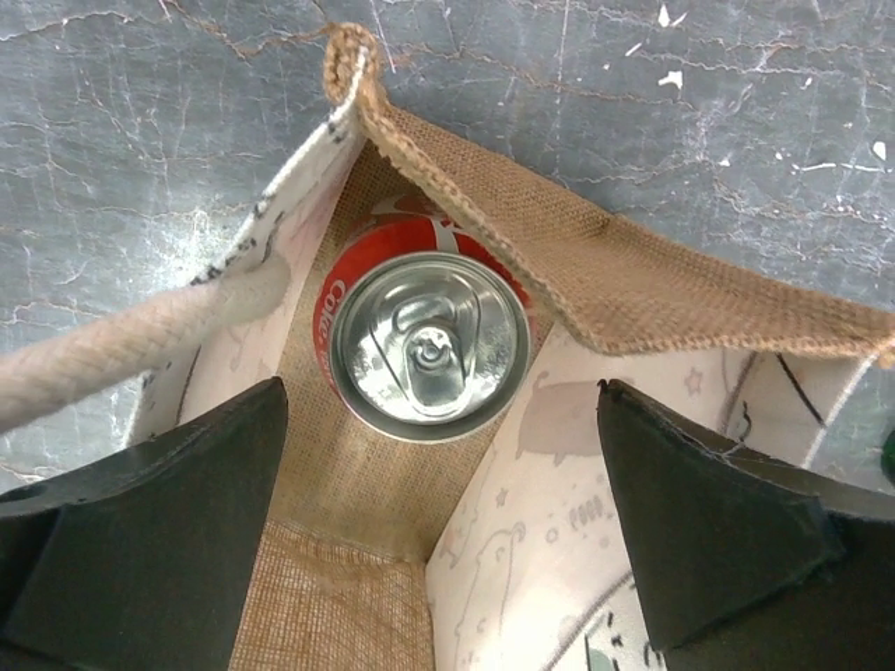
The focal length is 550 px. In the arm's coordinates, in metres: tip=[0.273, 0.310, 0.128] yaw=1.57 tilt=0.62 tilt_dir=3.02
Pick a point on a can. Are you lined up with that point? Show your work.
Can: pixel (421, 320)
Going straight down, the gripper lands at: (440, 398)
Gap right in the picture ≈ -0.005 m
Gap up in the picture ≈ 0.022 m
Picture right, in the arm's axes = (cos(yaw), sin(yaw)) = (cos(1.57), sin(1.57)) = (0.001, 1.000)
Picture up, in the arm's axes = (-sin(yaw), cos(yaw)) = (-1.000, 0.001)
Move = gap right · picture right + gap up · picture up = -0.005 · (0.001, 1.000) + 0.022 · (-1.000, 0.001) = (-0.022, -0.005) m
New position = tip + move = (0.273, 0.310) + (-0.022, -0.005) = (0.251, 0.305) m
Distance to move = √((-0.022)² + (-0.005)²) = 0.023 m
Lined up (within 0.02 m)? 0.023 ≥ 0.02, so no
